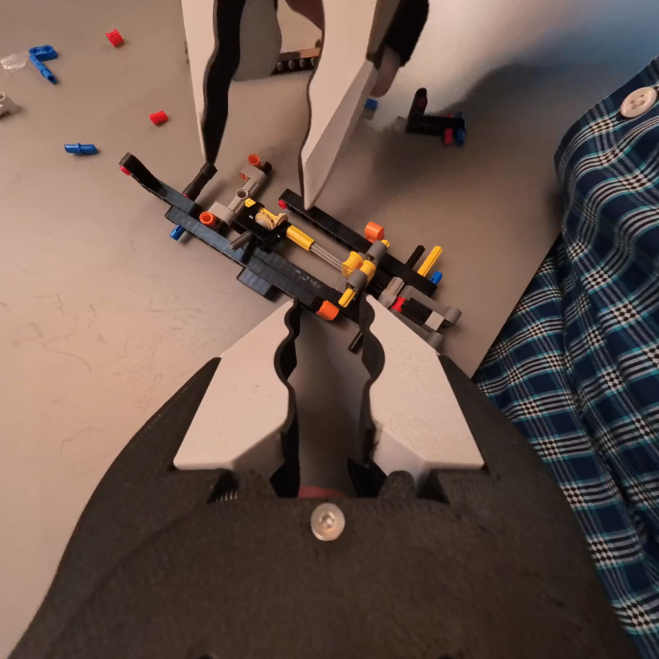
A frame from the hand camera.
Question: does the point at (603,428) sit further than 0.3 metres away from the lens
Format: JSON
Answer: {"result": false}

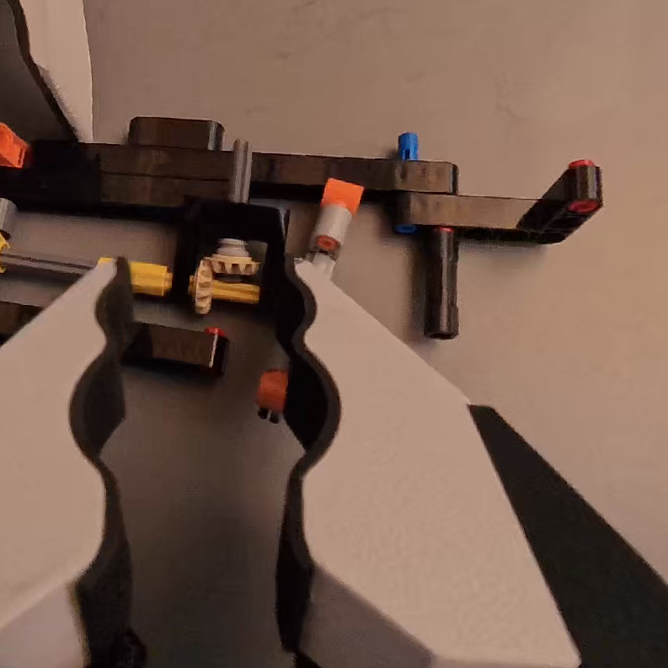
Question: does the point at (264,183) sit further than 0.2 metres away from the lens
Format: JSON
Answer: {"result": false}

